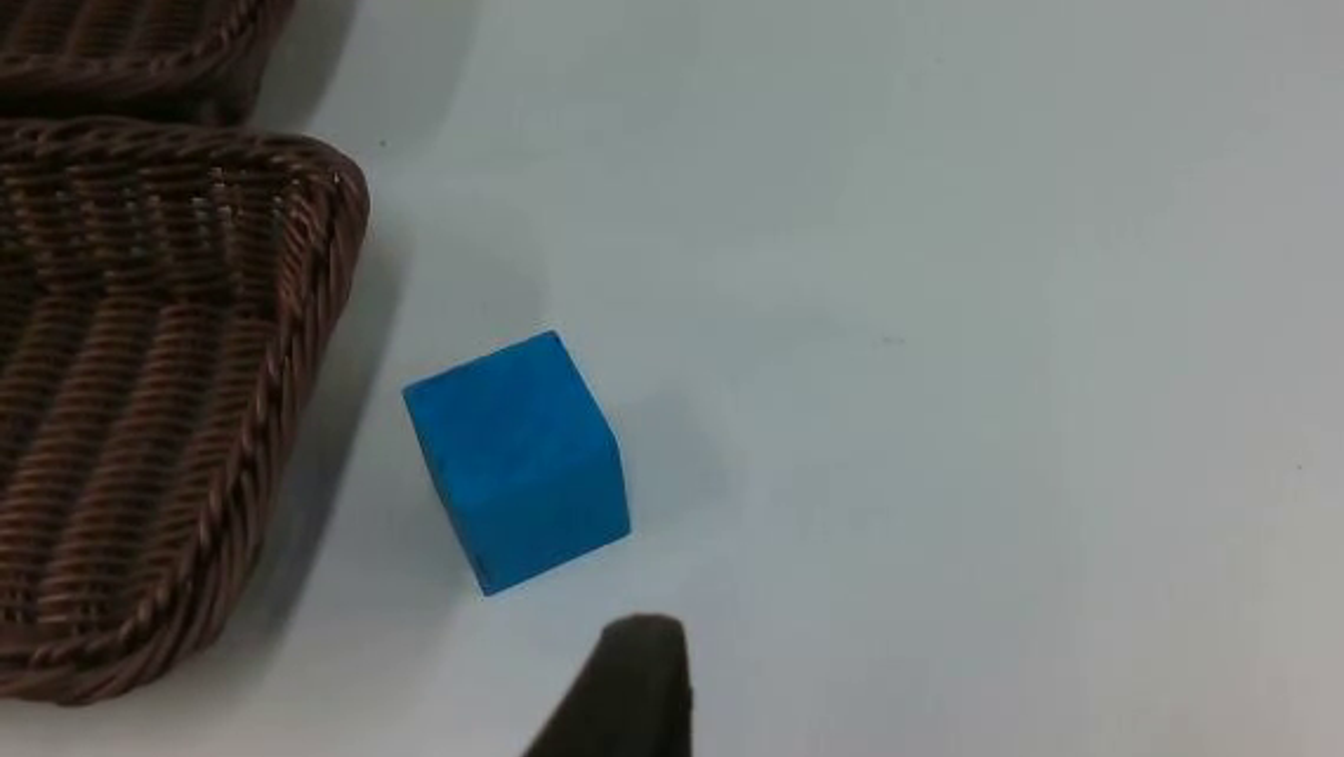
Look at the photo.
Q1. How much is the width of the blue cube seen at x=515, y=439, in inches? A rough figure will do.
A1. Around 2 inches

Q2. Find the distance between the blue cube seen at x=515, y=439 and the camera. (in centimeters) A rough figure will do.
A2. Around 41 centimeters

